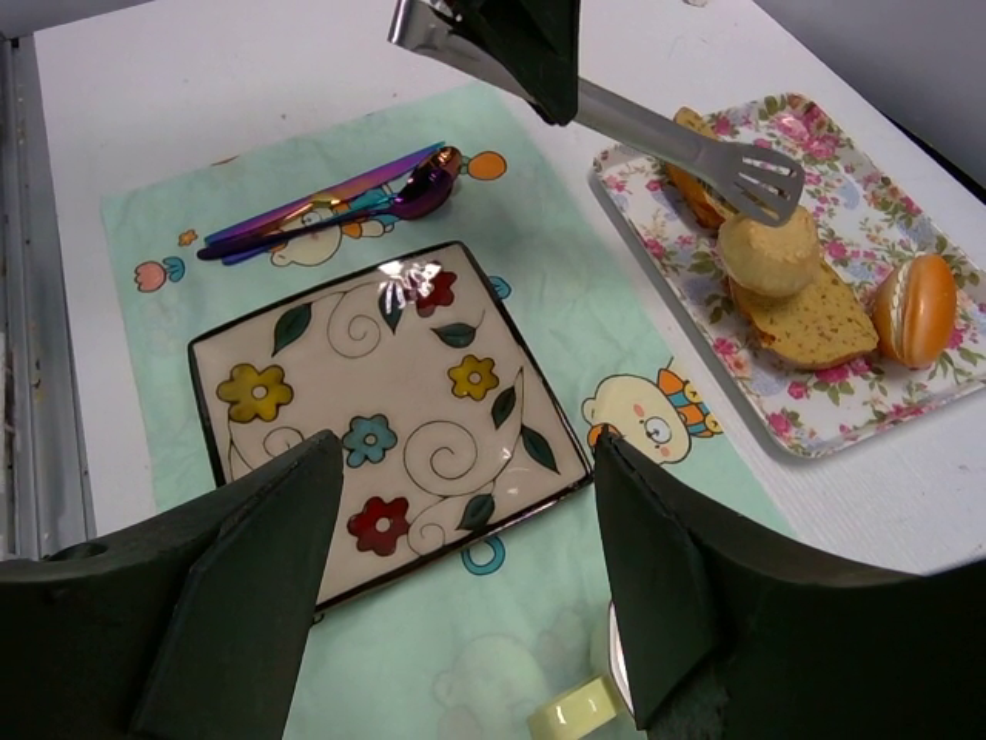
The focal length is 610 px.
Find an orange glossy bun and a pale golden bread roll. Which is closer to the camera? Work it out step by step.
Orange glossy bun: at (915, 304), depth ≈ 38.1 cm
Pale golden bread roll: at (714, 216), depth ≈ 45.3 cm
Comparison: 38.1 < 45.3
Answer: orange glossy bun
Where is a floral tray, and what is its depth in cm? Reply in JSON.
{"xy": [402, 355], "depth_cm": 41.9}
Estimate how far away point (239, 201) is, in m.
0.504
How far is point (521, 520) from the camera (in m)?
0.353
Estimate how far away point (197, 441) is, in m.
0.402
